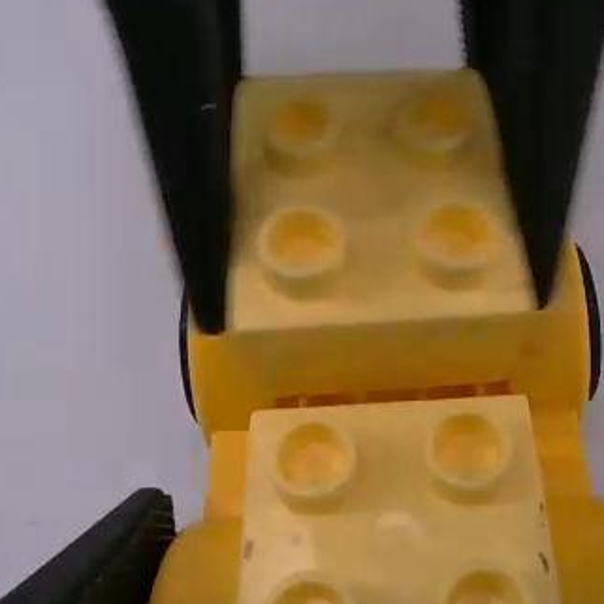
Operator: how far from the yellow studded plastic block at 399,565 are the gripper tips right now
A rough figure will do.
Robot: 2 cm
